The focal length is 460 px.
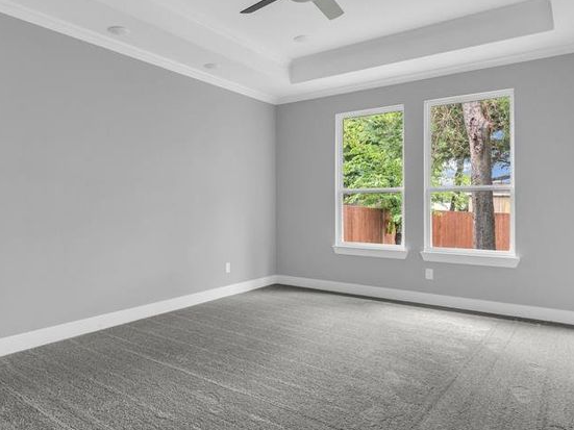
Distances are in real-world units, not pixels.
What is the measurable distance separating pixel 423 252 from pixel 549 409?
8.99 feet

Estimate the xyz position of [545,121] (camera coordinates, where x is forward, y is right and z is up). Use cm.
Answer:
(488, 246, 92)

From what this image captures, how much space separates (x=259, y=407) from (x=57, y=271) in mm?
2070

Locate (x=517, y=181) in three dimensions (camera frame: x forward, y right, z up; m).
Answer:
(5.01, 2.26, 0.34)

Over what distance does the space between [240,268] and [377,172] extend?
6.83 feet

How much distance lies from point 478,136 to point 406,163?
0.77 m

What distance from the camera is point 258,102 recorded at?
20.3 ft

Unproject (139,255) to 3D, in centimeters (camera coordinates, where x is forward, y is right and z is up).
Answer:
(435, -146, -40)

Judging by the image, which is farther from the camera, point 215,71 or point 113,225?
point 215,71

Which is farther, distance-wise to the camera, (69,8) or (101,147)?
(101,147)

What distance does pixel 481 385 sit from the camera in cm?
313

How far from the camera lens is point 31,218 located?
336 centimetres

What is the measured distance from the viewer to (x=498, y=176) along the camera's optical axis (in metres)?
5.15

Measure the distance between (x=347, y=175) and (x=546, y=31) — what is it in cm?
256

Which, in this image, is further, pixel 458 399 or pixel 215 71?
pixel 215 71

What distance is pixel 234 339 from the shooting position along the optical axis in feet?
12.6

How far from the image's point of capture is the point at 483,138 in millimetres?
5236

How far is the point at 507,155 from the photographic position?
5.11m

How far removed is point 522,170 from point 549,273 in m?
1.03

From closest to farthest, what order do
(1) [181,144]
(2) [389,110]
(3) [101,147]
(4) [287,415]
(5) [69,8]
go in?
(4) [287,415] < (5) [69,8] < (3) [101,147] < (1) [181,144] < (2) [389,110]

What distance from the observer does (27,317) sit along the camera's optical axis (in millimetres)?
3335

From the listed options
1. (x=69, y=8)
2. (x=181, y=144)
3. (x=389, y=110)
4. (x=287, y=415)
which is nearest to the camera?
(x=287, y=415)

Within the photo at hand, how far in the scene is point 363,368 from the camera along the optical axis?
333 cm
